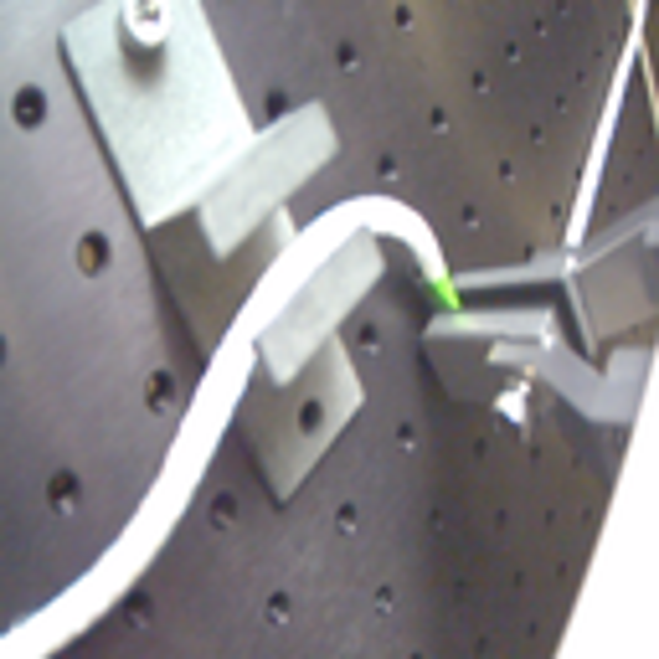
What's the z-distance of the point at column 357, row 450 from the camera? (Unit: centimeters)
13.6 centimetres.
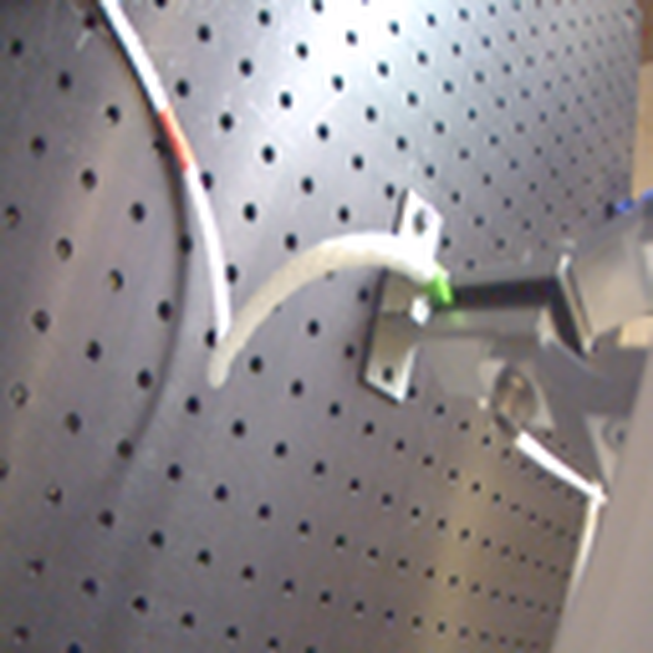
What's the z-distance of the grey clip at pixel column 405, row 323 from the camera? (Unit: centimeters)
28.7 centimetres.
